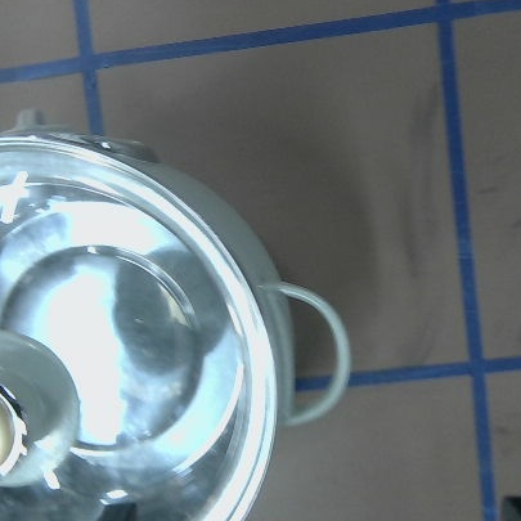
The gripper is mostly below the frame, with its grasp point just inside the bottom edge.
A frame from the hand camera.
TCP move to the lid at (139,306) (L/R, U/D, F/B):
left: 9.6 cm; up: 3.0 cm; forward: 22.2 cm
